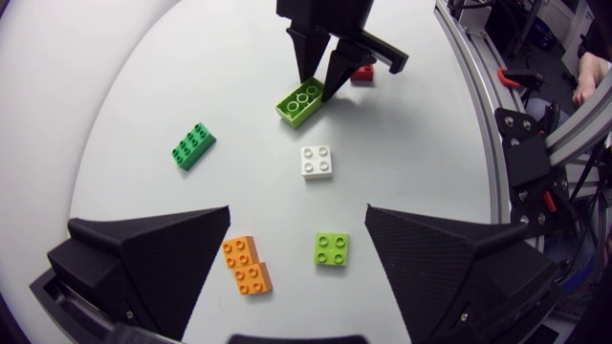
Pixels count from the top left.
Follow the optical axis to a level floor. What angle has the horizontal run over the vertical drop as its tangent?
About 20 degrees
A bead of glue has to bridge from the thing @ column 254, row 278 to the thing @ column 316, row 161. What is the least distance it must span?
About 10.0 cm
